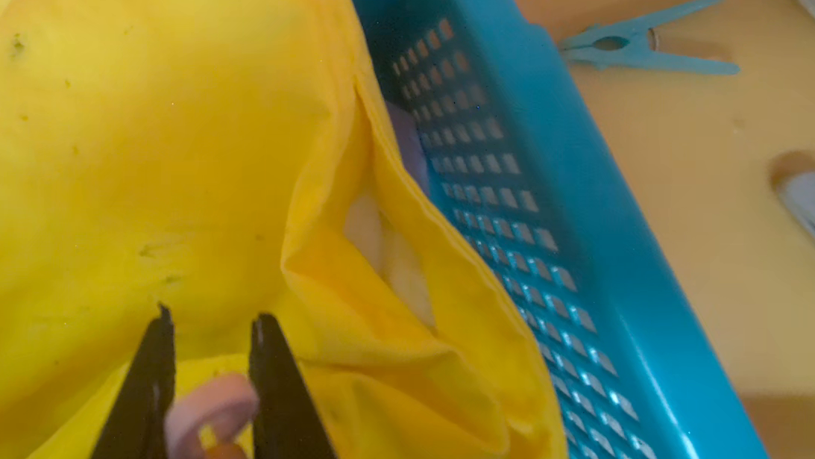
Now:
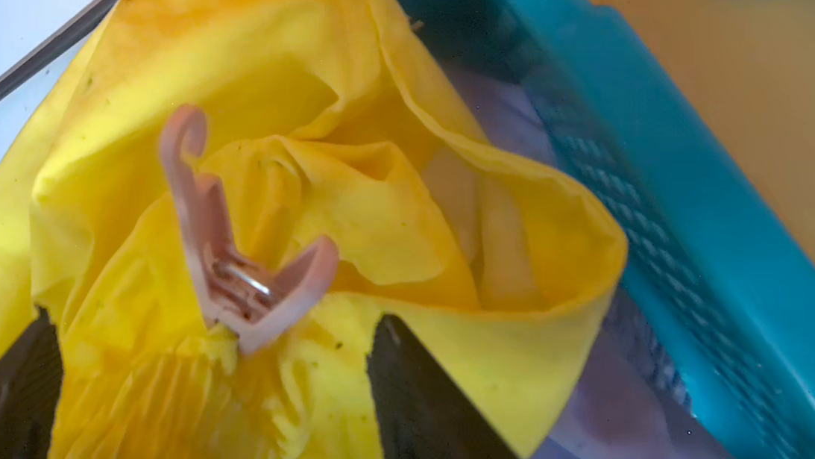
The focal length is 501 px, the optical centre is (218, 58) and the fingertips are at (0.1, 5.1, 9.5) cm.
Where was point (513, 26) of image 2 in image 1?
[443, 41]
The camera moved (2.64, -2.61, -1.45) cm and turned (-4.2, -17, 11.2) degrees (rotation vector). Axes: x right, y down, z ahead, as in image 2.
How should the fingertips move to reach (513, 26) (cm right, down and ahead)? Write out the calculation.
In image 1: (443, 41)
Lens distortion: small
Corrected for the turn = (443, 41) rotated by (4.2, 17, -11.2) degrees = (645, -73)
Shift in x = 645 - 513 = 132 px
Pixels from centre = 645 - 218 = 427 px
Depth = (focal length * move right - pixels from centre * move ahead) / shift = (501 * 2.64 - 427 * (-1.45)) / 132 = (1322.64 - (-619.15)) / 132 = 1941.79 / 132 = 14.7 cm
Right of the camera = (x - centre x) * depth / focal length = (513 - 218) * 14.7 / 501 = 8.7 cm
Down from the camera = (y - centre y) * depth / focal length = (26 - 58) * 14.7 / 501 = -0.9 cm
From the fingertips = (right, down, depth) - fingertips = (8.7, -0.9, 14.7) - (0.1, 5.1, 9.5) = (8.6, -6.0, 5.2) cm
Between the fingers? no
